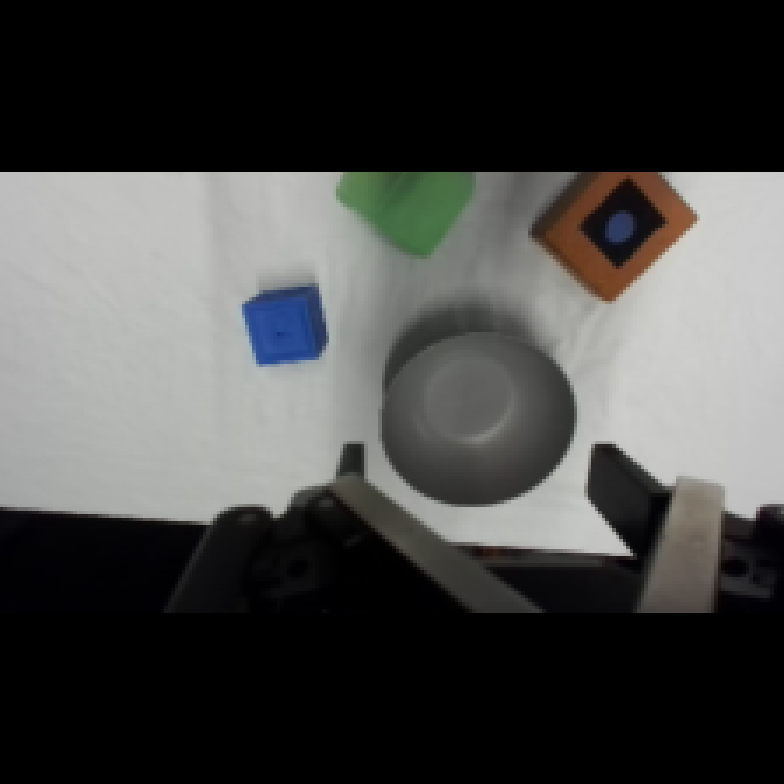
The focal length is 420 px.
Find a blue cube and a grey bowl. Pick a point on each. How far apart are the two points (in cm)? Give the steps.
Blue cube: pixel (285, 327), depth ~ 36.6 cm
Grey bowl: pixel (477, 418), depth ~ 44.5 cm
Gap in the image plane ~ 20.0 cm
Depth gap = 44.5 - 36.6 = 7.9 cm
Total distance = sqrt(gap in the image plane**2 + depth gap**2) = sqrt(20.0**2 + 7.9**2) = 21.5 cm
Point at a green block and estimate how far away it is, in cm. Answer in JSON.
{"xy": [407, 208], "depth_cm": 33.6}
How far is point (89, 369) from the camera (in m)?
0.432
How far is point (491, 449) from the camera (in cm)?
45.1
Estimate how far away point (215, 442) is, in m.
0.464
